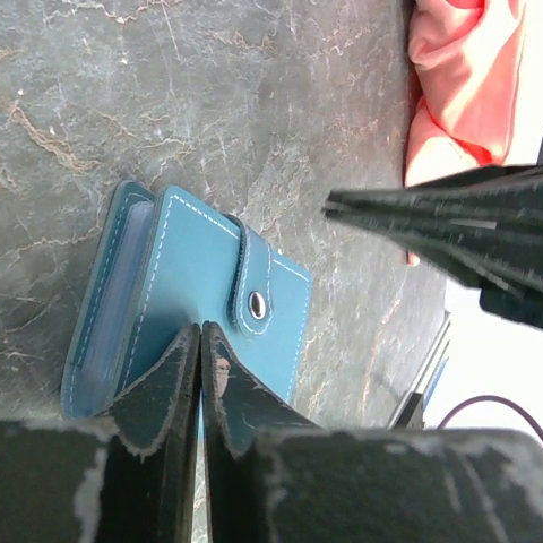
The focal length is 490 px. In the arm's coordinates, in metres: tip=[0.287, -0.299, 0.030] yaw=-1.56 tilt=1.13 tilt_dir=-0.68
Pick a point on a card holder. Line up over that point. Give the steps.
Card holder: pixel (187, 270)
Spot straight below the gripper: (136, 324)
Offset right in the image ≈ -0.005 m (as if seen from straight overhead; perspective puts the point's pixel right of the landing spot)
Offset up in the image ≈ 0.019 m
Image right, in the arm's axes = (cos(yaw), sin(yaw)) = (cos(-1.56), sin(-1.56)) = (0.011, -1.000)
Image up, in the arm's axes = (-sin(yaw), cos(yaw)) = (1.000, 0.011)
Move = offset right × image right + offset up × image up = -0.005 × (0.011, -1.000) + 0.019 × (1.000, 0.011) = (0.019, 0.005) m
Target = tip + move = (0.287, -0.299) + (0.019, 0.005) = (0.306, -0.294) m
Distance to move = √(0.019² + 0.005²) = 0.01965 m
Lined up before moving (within 0.02 m)? 0.01965 < 0.02, so yes
